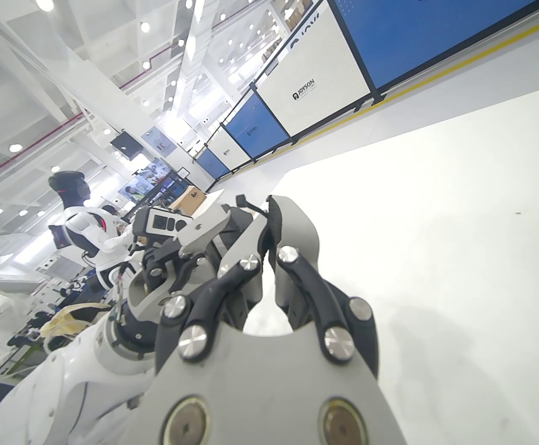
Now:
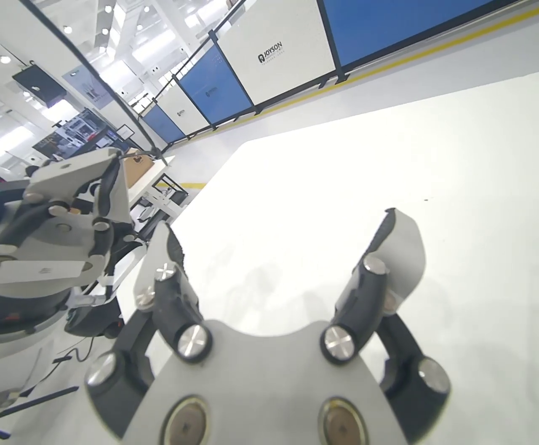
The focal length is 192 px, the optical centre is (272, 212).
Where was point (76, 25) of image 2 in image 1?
[152, 98]
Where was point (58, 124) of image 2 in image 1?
[136, 172]
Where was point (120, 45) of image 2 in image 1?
[180, 107]
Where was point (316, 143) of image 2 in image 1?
[366, 165]
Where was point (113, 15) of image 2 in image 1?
[176, 87]
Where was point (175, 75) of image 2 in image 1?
[222, 122]
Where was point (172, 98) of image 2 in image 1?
[219, 141]
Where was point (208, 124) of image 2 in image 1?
[249, 158]
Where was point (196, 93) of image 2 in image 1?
[239, 134]
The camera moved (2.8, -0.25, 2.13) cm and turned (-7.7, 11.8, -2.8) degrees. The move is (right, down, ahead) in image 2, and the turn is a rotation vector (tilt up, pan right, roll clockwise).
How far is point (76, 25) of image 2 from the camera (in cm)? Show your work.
Same point in image 1: (152, 98)
Lens distortion: too large to triangulate
Depth ≈ 339.4 cm
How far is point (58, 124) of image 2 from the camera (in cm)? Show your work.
Same point in image 1: (136, 172)
Lens distortion: too large to triangulate
Depth ≈ 327.0 cm
